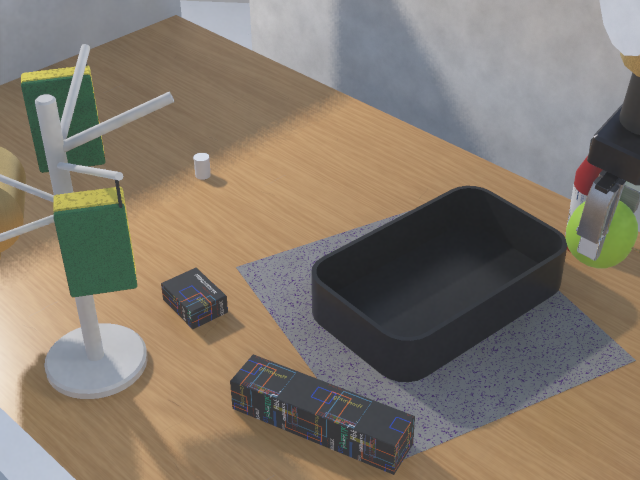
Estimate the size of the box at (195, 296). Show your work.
Physical size ≈ 5.2 cm
Edge pixels: (178, 313), (210, 282)
Size in pixels = √((210 - 178)² + (313 - 282)²) = 45 px
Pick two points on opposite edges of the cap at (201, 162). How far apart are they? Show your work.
Physical size ≈ 3.6 cm
Edge pixels: (201, 153), (203, 179)
Size in pixels = √((203 - 201)² + (179 - 153)²) = 26 px
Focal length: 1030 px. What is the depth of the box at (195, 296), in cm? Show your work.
Depth = focal length × physical size / size in pixels = 1030 × 5.2 / 45 = 119.0 cm
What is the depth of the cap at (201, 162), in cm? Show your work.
Depth = focal length × physical size / size in pixels = 1030 × 3.6 / 26 = 142.6 cm
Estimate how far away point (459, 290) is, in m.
1.216
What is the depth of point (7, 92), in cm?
161.8
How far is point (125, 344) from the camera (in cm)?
113.3
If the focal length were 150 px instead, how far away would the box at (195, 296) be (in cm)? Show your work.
Depth = focal length × physical size / size in pixels = 150 × 5.2 / 45 = 17.3 cm
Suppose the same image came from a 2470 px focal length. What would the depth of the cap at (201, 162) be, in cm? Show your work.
Depth = focal length × physical size / size in pixels = 2470 × 3.6 / 26 = 342.0 cm
